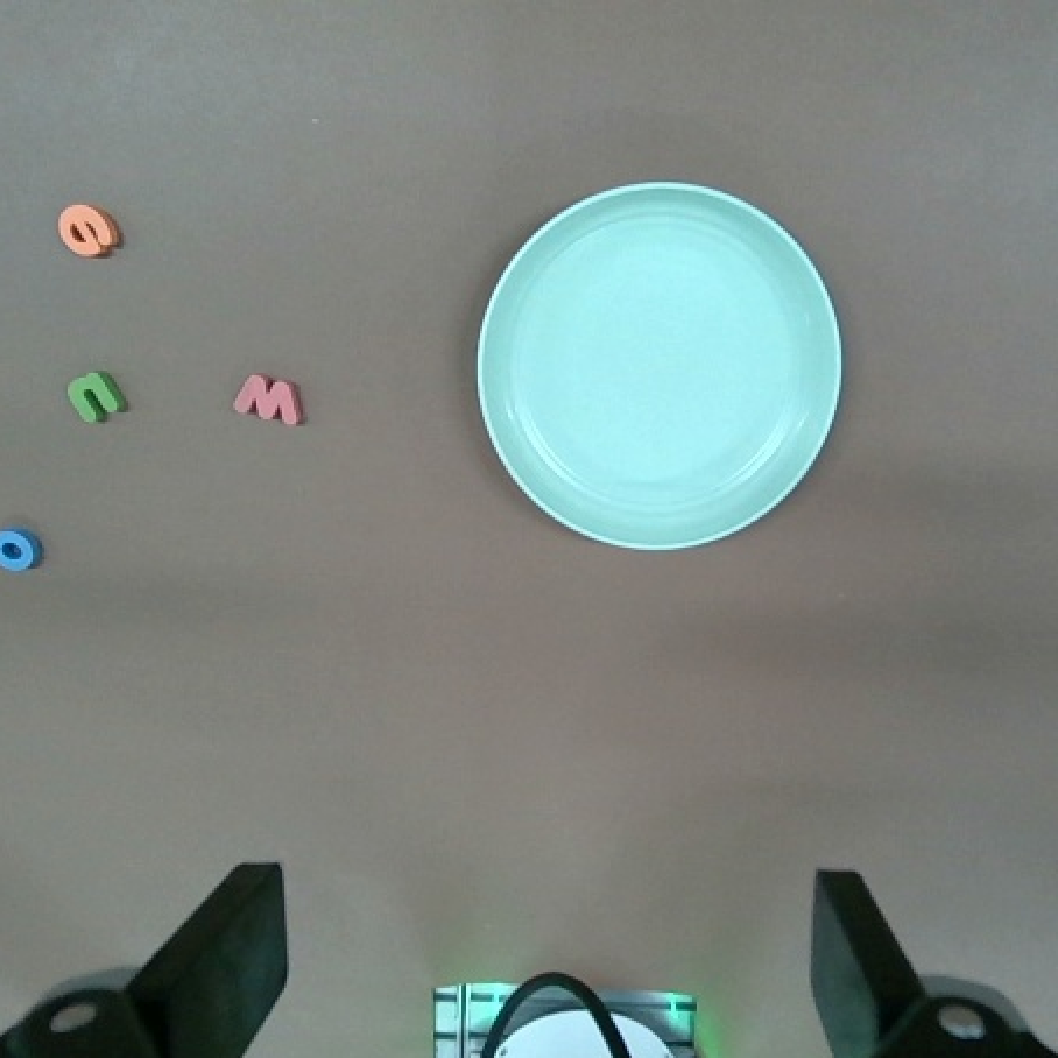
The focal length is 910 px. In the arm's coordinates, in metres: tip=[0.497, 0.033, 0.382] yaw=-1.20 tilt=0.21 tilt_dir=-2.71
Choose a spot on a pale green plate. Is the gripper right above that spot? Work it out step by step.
Pale green plate: at (660, 367)
Where the gripper would land: (581, 457)
Error right in the picture ≈ 0.046 m
Error up in the picture ≈ 0.051 m
Picture right, in the arm's axes = (cos(yaw), sin(yaw)) = (cos(-1.20), sin(-1.20)) = (0.362, -0.932)
Picture up, in the arm's axes = (-sin(yaw), cos(yaw)) = (0.932, 0.362)
Move = error right * picture right + error up * picture up = 0.046 * (0.362, -0.932) + 0.051 * (0.932, 0.362) = (0.064, -0.024) m
Target = tip + move = (0.497, 0.033) + (0.064, -0.024) = (0.561, 0.009) m
Length of the move = sqrt(0.064^2 + (-0.024)^2) = 0.068 m
Lined up (within 0.02 m)? 0.068 >= 0.02, so no
